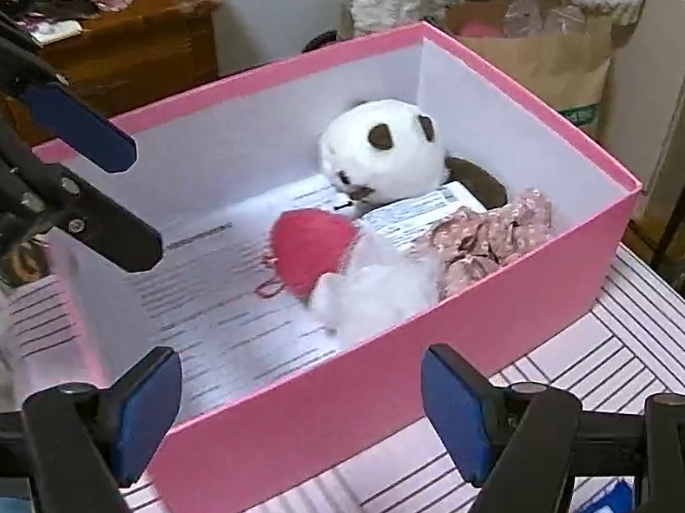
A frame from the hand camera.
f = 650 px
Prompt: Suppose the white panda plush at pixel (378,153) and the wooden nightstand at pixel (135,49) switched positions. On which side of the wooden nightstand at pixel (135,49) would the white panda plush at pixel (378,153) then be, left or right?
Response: Left.

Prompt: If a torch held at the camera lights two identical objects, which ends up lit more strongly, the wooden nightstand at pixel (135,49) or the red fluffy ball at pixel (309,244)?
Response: The red fluffy ball.

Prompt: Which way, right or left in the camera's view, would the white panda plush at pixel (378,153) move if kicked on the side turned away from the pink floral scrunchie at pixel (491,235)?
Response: Right.

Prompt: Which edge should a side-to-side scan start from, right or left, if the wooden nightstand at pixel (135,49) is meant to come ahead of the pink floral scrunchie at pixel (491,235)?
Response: Left.

